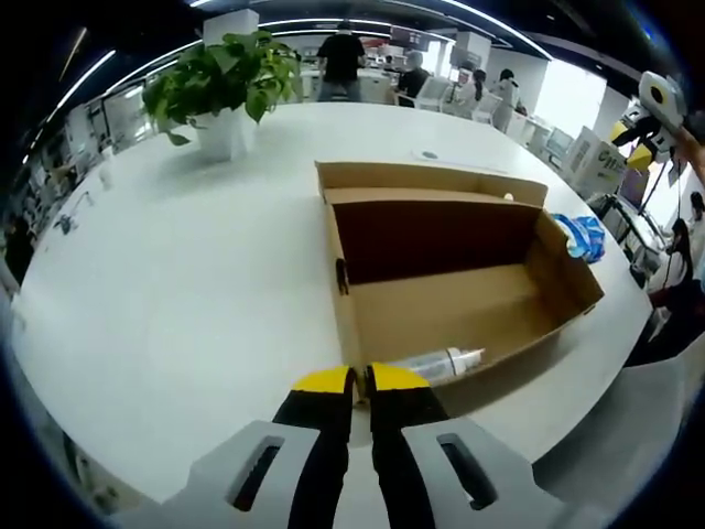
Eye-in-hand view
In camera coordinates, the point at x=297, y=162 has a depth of 42.1 centimetres.
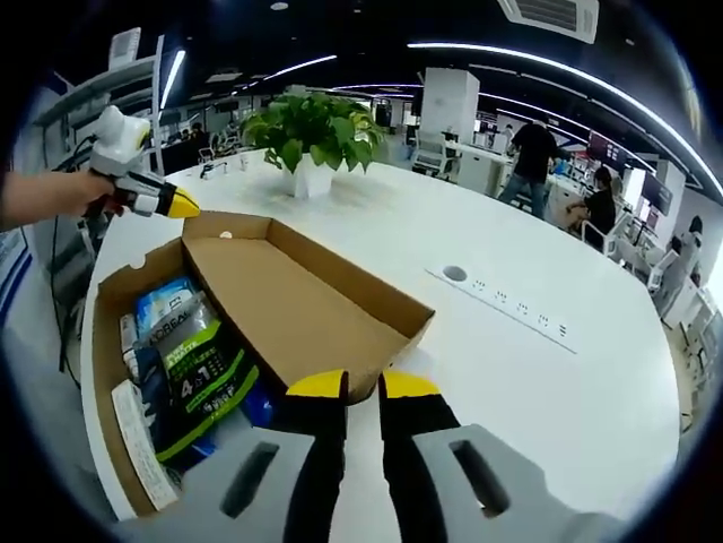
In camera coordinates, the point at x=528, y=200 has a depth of 210.3 centimetres.
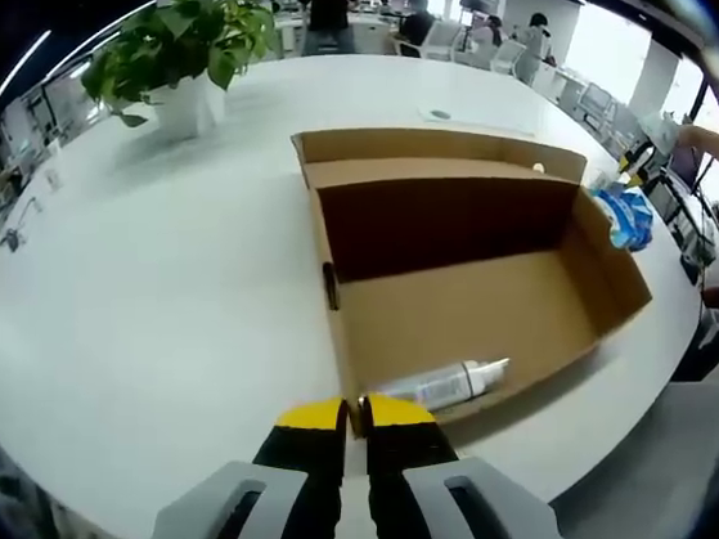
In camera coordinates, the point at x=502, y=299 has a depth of 23.5 centimetres.
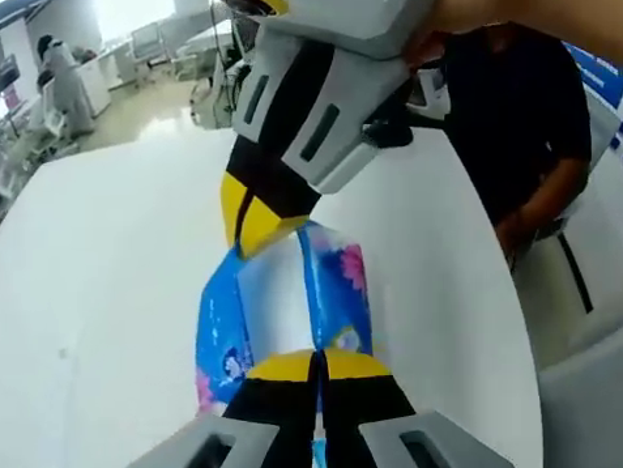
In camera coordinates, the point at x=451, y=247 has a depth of 32.3 centimetres.
